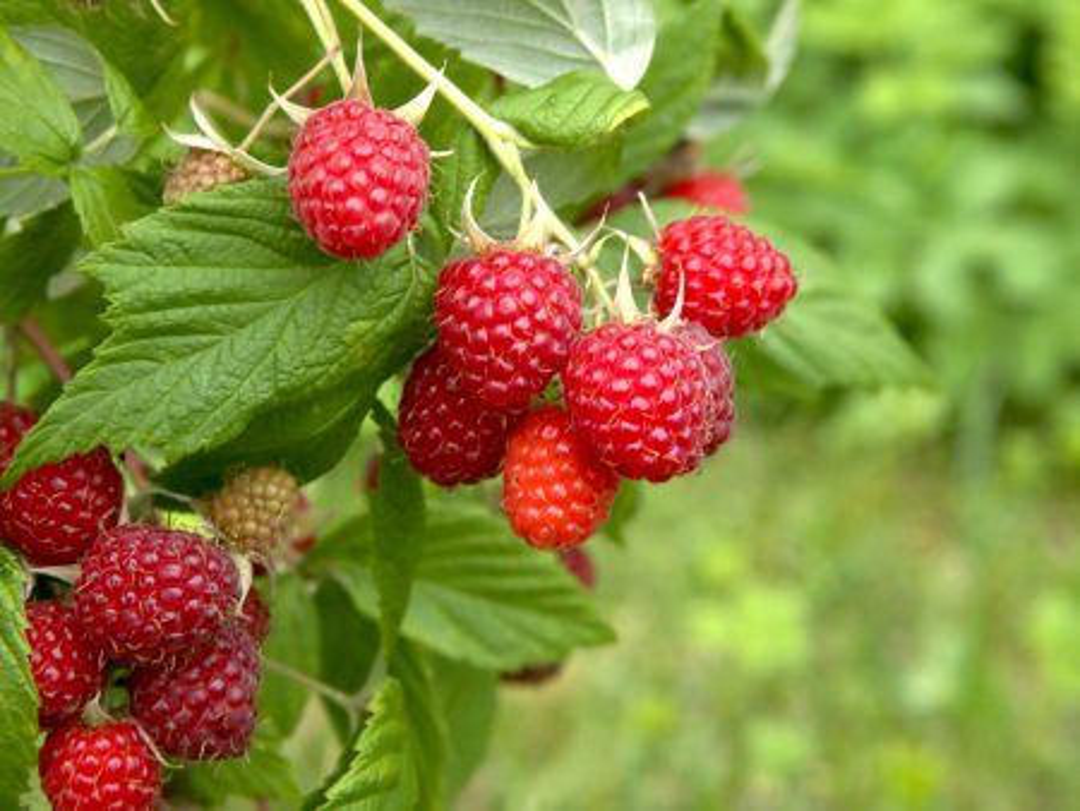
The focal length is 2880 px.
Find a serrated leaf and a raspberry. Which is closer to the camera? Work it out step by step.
Serrated leaf: at (486, 596), depth ≈ 48.2 cm
Raspberry: at (154, 591), depth ≈ 36.5 cm
Depths: 36.5 < 48.2
Closer to the camera: raspberry
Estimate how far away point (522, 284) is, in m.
0.363
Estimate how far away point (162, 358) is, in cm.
36.7
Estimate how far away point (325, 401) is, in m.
0.379
